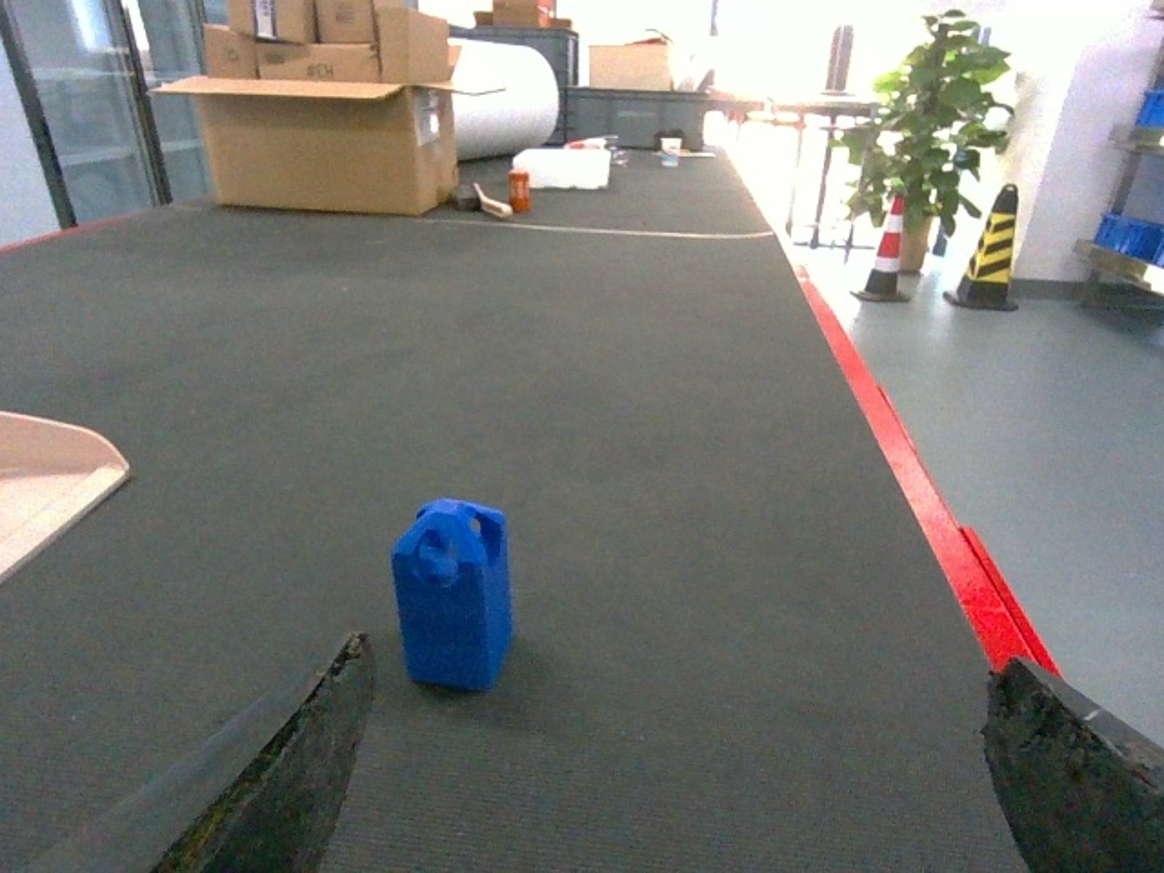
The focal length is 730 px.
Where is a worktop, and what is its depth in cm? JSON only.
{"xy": [601, 402], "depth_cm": 70.1}
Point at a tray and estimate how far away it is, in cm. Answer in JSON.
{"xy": [46, 477], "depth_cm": 53.2}
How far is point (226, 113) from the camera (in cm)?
145.5
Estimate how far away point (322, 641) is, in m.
0.398
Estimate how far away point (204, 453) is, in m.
0.585
